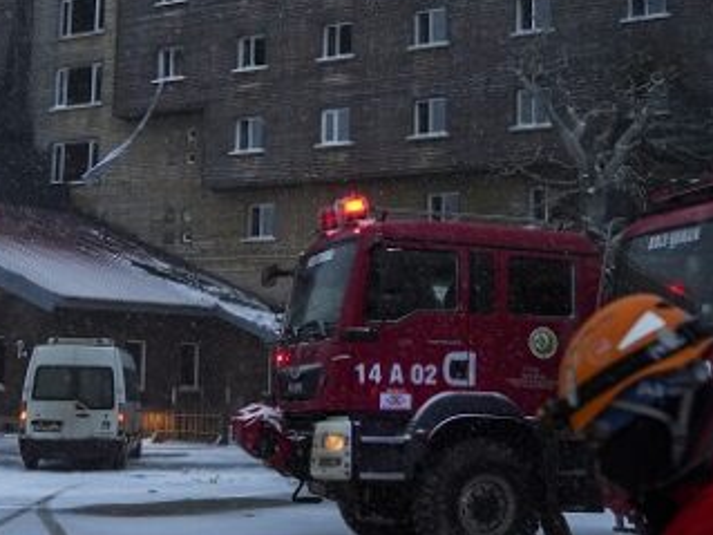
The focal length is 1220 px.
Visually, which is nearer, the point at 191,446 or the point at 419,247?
the point at 419,247

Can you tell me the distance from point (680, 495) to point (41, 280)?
27159 millimetres

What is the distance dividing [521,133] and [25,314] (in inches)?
545

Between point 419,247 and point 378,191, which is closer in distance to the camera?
point 419,247

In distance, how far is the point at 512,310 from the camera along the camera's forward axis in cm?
1134

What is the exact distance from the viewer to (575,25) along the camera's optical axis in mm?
31124

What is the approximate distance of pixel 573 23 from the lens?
31.2 metres

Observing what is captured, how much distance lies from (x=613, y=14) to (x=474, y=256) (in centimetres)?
2094

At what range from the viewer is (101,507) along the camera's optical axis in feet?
53.3

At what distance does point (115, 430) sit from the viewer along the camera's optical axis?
74.3 ft

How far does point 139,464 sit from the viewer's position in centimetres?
2428

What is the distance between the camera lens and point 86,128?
133 feet

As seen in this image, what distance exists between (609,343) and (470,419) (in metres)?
8.68

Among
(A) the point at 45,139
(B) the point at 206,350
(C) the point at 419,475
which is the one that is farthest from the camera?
(A) the point at 45,139

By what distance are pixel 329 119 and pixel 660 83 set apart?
1045 cm

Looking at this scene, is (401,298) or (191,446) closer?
(401,298)

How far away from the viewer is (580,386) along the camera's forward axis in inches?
86.2

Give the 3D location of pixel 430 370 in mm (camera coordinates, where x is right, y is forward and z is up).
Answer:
(666, 10971, -925)

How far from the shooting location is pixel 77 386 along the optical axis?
2239 cm

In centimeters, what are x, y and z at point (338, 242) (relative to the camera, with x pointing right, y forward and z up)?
(-17, 1148, 23)

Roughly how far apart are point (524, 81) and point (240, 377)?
11.1 metres

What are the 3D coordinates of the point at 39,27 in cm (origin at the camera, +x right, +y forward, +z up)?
(-1095, 4214, 826)

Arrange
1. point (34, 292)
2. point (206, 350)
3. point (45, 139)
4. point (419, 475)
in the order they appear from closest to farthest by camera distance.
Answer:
point (419, 475) → point (34, 292) → point (206, 350) → point (45, 139)
